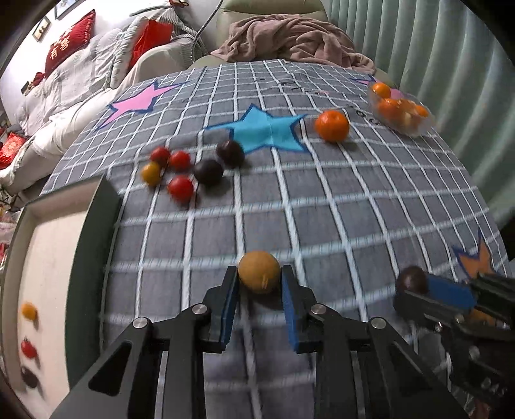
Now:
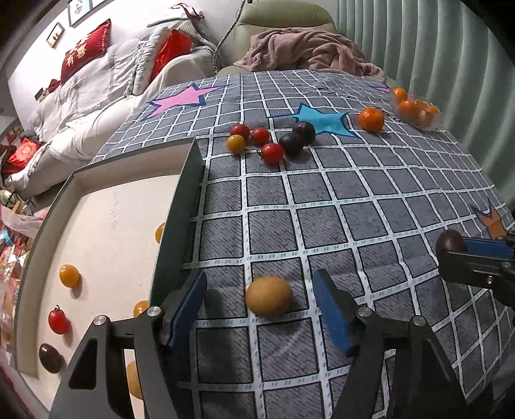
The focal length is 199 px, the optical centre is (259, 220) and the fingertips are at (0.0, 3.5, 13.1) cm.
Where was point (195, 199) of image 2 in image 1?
[106, 243]
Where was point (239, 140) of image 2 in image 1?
[153, 169]
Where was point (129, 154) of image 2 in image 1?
[59, 191]
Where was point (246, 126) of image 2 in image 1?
[165, 149]
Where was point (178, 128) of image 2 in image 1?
[117, 145]
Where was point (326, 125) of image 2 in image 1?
[269, 137]
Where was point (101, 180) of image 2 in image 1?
[47, 211]
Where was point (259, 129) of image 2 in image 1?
[180, 151]
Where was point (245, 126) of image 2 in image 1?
[165, 148]
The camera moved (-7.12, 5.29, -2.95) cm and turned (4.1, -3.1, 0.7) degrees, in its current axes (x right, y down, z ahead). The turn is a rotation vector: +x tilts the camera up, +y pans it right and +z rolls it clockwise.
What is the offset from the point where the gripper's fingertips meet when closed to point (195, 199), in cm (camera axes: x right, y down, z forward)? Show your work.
Match in image 1: (106, 243)
Lens distortion: too large to triangulate
Depth by eye ≈ 17.2 cm
Right of the camera ≈ -5.8 cm
Down from the camera ≈ -1.9 cm
Offset = (right, down, depth) − fingertips = (-5.8, -1.9, 17.2) − (0.0, 3.5, 13.1) = (-5.8, -5.4, 4.1) cm
If I closed now, would that point be between the fingertips? no
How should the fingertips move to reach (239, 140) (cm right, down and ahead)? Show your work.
Match in image 1: (153, 169)
Lens distortion: too large to triangulate
Depth by eye ≈ 20.2 cm
Right of the camera ≈ -2.2 cm
Down from the camera ≈ -8.7 cm
Offset = (right, down, depth) − fingertips = (-2.2, -8.7, 20.2) − (0.0, 3.5, 13.1) = (-2.2, -12.2, 7.1) cm
If I closed now, would that point be between the fingertips? no
